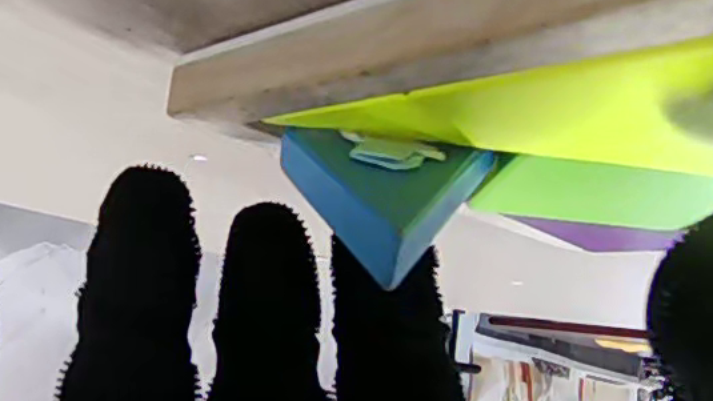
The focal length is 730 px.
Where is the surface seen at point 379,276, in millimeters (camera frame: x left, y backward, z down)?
(-3, -108, 11)

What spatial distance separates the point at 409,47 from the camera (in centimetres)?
9.7

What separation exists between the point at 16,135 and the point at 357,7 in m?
0.159

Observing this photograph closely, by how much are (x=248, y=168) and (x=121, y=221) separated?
0.357ft

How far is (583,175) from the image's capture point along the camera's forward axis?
0.404 ft

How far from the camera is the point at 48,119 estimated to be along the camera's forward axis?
0.647ft

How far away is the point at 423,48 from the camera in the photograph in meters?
0.095

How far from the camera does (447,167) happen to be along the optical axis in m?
0.111

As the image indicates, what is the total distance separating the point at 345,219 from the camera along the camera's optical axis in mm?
111

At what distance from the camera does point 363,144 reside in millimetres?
113

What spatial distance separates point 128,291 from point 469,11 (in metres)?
0.060

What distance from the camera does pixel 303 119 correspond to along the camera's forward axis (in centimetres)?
11.5

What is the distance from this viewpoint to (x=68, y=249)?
524mm

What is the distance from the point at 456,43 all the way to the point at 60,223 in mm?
481

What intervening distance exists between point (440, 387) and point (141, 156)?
0.135 metres

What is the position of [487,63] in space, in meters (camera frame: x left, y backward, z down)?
(-0.016, -0.092, -0.017)

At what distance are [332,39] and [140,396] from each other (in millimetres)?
57

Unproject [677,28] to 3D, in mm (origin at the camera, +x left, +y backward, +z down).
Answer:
(-32, -79, -18)
